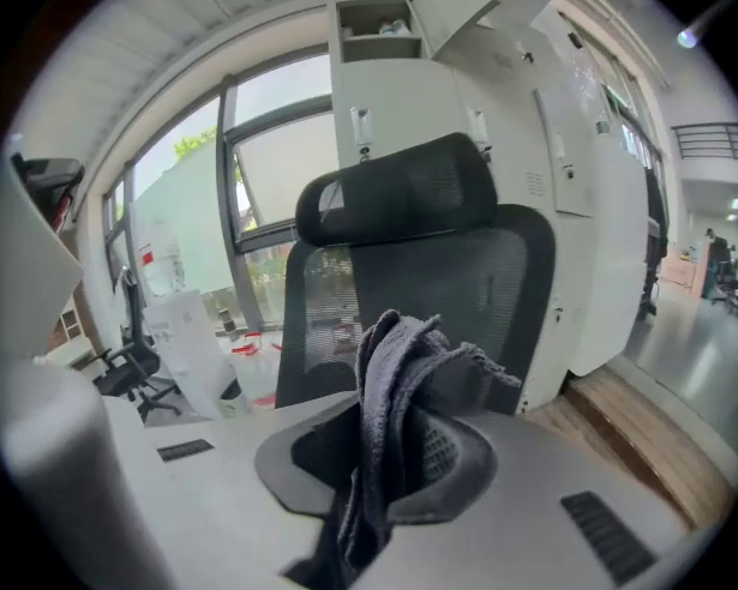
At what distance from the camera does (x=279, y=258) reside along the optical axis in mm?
1256

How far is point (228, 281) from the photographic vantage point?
1.28m

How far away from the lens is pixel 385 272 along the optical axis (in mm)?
328

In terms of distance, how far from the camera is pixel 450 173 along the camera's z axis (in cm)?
22.1

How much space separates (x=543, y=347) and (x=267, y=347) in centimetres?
129.5

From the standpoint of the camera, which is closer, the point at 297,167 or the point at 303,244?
the point at 303,244

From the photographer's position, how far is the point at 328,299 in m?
0.39

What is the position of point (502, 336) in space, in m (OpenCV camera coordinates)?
(0.193, 0.059, 0.224)

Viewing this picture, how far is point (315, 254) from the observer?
0.41 m

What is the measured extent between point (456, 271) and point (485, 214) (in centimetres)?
9.6

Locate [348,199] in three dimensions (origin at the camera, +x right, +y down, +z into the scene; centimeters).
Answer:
(-3.9, -17.7, 31.8)

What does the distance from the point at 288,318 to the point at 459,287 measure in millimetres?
366

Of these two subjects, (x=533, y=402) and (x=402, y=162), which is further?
(x=533, y=402)

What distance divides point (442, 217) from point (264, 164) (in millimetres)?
1480

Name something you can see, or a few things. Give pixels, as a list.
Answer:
- grey cloth (396, 395)

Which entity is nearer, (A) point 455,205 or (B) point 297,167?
(A) point 455,205

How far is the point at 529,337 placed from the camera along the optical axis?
19.2 cm

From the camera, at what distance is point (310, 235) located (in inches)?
14.21
